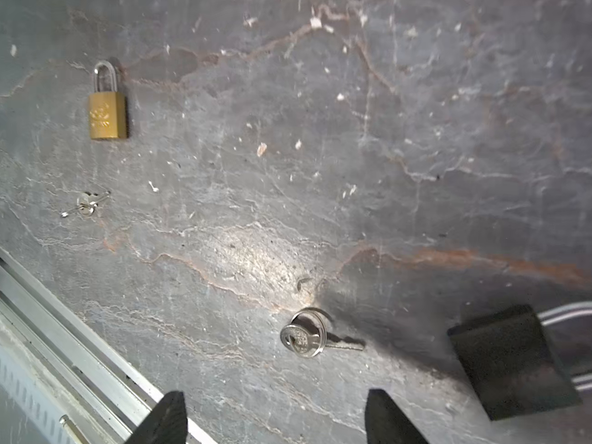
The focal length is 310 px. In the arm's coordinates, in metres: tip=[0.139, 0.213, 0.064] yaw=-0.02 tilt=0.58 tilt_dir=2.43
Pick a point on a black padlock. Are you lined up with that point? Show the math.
Black padlock: at (522, 382)
Where the gripper would land: (327, 339)
Error right in the image: about 0.072 m
Error up in the image: about 0.003 m
Image right, in the arm's axes = (cos(yaw), sin(yaw)) = (cos(-0.02), sin(-0.02)) = (1.000, -0.020)
Image up, in the arm's axes = (-sin(yaw), cos(yaw)) = (0.020, 1.000)
Move = error right * image right + error up * image up = 0.072 * (1.000, -0.020) + 0.003 * (0.020, 1.000) = (0.072, 0.002) m
New position = tip + move = (0.139, 0.213) + (0.072, 0.002) = (0.211, 0.215) m
Distance to move = sqrt(0.072^2 + 0.002^2) = 0.072 m
Lined up (within 0.02 m)? 0.072 >= 0.02, so no
